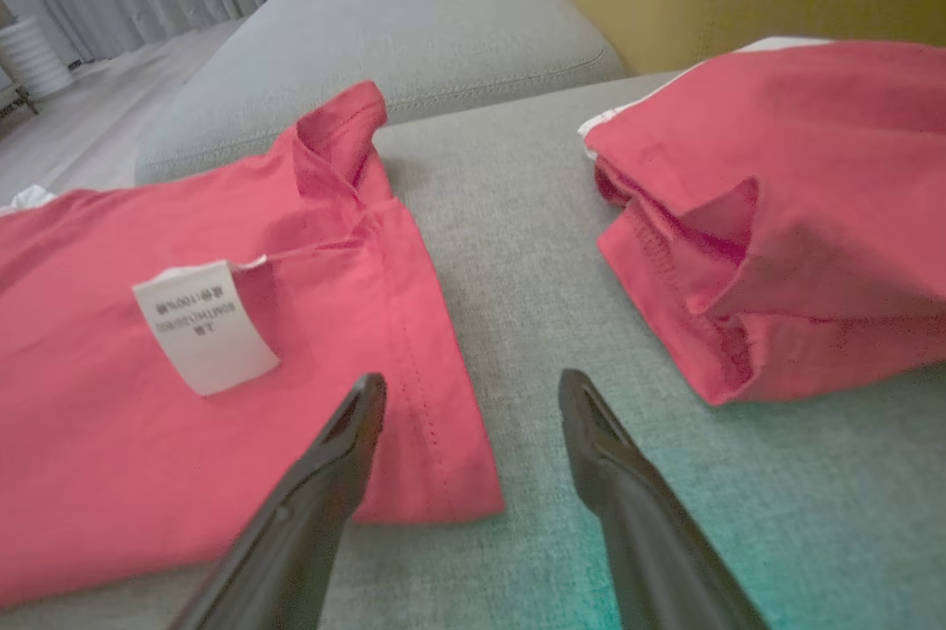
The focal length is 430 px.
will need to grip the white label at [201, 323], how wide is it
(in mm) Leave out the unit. 24
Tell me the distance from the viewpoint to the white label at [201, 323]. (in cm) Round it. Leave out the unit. 11
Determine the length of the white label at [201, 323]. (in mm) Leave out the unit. 37
